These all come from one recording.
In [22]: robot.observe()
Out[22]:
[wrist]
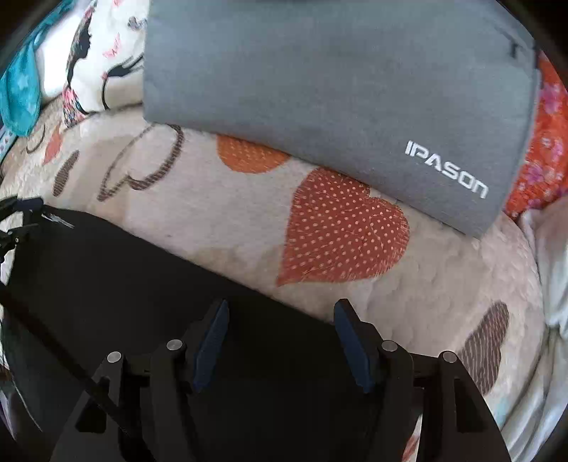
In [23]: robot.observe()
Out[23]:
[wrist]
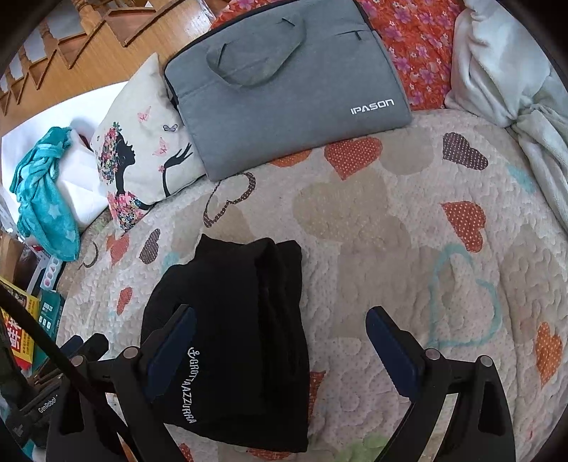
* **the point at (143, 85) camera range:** 318mm.
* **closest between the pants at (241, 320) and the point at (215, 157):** The pants at (241, 320).
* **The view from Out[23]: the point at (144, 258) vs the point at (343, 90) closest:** The point at (343, 90).
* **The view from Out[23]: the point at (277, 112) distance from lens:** 304mm.
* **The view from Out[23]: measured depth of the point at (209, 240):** 274mm.
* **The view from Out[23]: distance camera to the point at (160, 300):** 204mm.
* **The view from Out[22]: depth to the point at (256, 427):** 93mm.
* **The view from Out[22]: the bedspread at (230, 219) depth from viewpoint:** 147mm.
